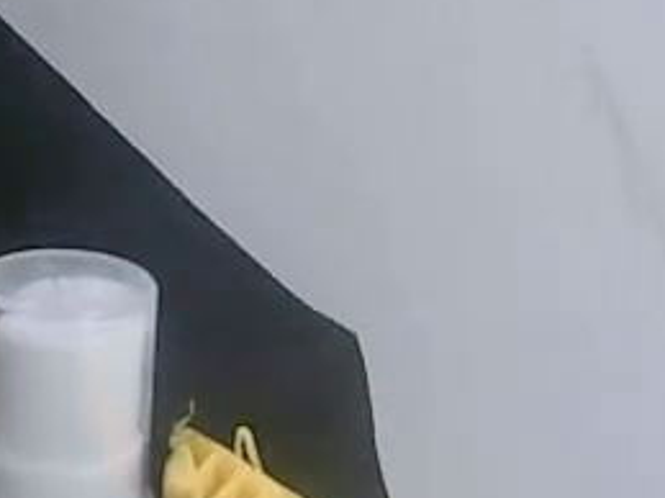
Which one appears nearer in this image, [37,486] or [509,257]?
[37,486]

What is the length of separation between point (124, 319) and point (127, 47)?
0.79 m

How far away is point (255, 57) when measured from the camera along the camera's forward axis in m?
0.83

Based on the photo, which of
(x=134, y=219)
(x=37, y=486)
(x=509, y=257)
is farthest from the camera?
(x=509, y=257)

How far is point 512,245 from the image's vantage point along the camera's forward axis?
2.410 ft

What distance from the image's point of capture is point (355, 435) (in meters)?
0.77

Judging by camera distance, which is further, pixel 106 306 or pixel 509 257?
pixel 509 257

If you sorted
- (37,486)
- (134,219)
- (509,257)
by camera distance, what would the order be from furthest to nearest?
(509,257) → (134,219) → (37,486)

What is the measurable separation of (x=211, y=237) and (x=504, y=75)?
0.659 feet

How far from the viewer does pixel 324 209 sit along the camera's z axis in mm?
799

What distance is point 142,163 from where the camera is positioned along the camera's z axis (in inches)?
25.61

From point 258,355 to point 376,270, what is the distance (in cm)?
13.6

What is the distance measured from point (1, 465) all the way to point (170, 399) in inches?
16.61

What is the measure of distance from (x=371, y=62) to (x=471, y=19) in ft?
0.23

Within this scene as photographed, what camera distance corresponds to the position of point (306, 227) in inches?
31.82

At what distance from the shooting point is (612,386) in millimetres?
708

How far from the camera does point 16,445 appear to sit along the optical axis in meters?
0.12

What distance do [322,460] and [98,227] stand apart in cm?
21.7

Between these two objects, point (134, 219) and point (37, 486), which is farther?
point (134, 219)

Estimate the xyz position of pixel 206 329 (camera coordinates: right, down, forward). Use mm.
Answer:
(-66, 43, 618)

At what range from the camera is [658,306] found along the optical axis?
0.70 m

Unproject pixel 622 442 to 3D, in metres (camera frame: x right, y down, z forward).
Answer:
(0.163, 0.111, 0.705)

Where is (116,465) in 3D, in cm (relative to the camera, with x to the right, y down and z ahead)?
(-2.2, 2.3, 11.9)
